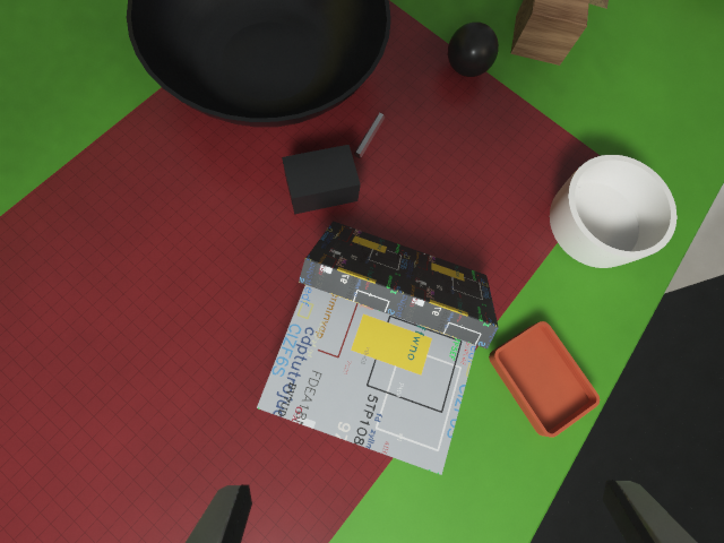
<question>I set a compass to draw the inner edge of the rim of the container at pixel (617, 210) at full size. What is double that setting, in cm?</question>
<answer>7.0</answer>
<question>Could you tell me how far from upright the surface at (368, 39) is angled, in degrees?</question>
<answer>35</answer>
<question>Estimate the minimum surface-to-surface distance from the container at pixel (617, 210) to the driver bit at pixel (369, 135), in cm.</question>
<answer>14.6</answer>
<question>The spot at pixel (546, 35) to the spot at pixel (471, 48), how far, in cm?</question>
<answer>7.4</answer>
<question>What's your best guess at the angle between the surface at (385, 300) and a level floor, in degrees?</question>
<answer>42</answer>
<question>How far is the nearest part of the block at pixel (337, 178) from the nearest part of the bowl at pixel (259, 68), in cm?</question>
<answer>2.0</answer>
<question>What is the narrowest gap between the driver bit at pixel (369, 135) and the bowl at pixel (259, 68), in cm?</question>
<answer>3.1</answer>
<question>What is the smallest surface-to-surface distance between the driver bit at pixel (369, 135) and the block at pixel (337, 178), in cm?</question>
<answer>0.9</answer>
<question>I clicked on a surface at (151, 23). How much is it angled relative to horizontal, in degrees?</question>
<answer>60</answer>
